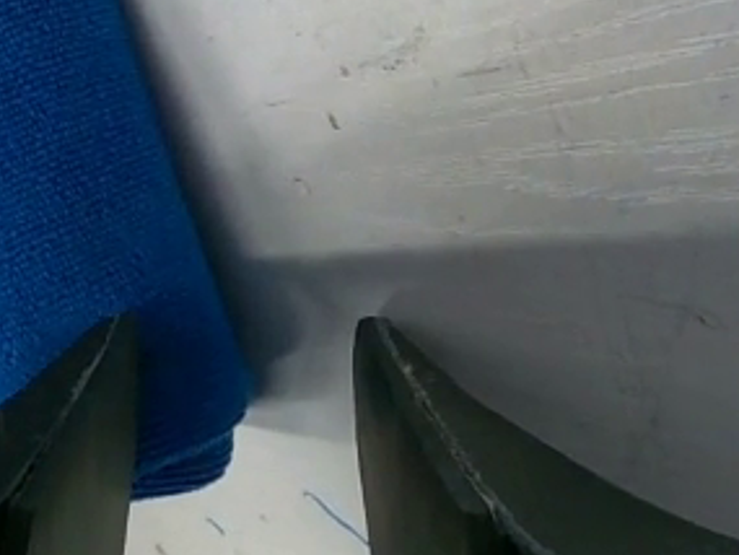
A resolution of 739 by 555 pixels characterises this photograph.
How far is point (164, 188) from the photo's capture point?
0.513ft

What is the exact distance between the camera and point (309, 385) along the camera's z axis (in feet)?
0.560

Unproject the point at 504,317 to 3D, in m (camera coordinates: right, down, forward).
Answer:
(0.017, 0.005, 0.136)

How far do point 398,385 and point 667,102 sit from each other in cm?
4.2

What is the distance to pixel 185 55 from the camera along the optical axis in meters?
0.154

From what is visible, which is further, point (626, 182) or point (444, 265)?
point (444, 265)

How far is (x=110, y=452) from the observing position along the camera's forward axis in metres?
0.121

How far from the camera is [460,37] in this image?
121 millimetres

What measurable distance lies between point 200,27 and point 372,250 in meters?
0.042

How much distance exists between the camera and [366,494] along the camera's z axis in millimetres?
145

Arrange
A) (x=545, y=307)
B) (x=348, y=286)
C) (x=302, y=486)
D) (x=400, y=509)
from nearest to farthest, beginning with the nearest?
(x=400, y=509) < (x=545, y=307) < (x=348, y=286) < (x=302, y=486)

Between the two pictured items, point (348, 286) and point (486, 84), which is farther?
point (348, 286)

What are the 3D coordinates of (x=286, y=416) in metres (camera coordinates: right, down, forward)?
(-0.015, 0.024, 0.180)

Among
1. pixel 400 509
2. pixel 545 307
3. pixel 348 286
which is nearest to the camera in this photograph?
pixel 400 509

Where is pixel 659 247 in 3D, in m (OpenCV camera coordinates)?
(0.032, -0.003, 0.117)

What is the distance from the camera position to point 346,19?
0.429ft

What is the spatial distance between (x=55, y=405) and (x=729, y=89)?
0.075 meters

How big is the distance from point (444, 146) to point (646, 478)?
1.91 inches

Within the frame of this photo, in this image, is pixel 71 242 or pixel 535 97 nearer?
pixel 535 97

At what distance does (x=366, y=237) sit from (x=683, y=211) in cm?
4.8

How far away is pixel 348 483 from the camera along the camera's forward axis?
176 millimetres

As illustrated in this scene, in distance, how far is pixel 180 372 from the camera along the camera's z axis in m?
0.157

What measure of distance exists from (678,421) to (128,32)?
100mm
